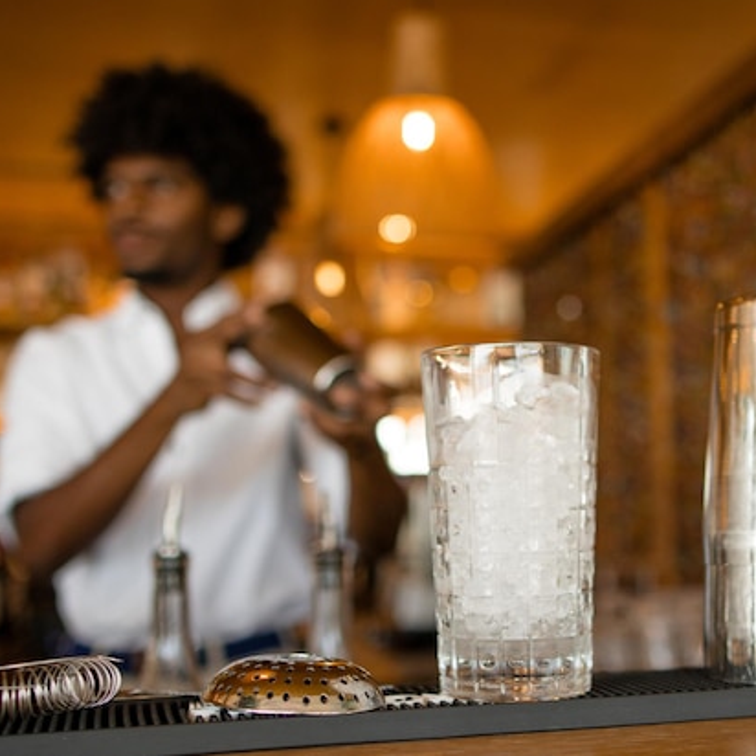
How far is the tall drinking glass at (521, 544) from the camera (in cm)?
69.5
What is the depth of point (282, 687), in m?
0.64
